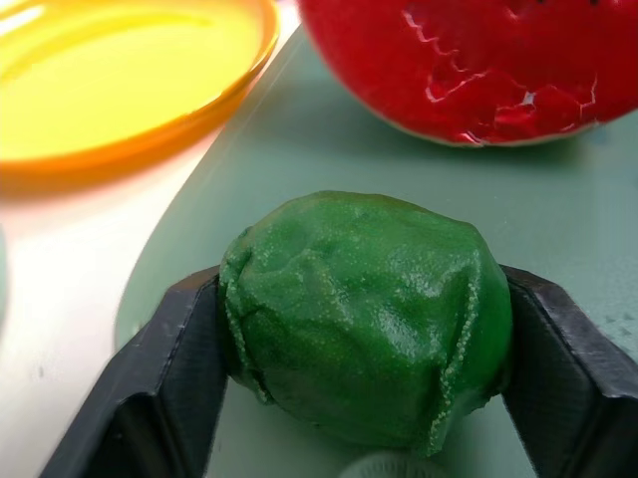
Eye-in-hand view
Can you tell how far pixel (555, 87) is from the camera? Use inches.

~4.8 inches.

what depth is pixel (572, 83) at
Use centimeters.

~12.0 centimeters.

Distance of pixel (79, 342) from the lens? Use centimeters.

~12.6 centimeters.

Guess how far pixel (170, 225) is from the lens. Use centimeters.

~15.3 centimeters.

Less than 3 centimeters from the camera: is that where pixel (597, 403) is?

No.

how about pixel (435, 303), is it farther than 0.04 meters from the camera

Yes.

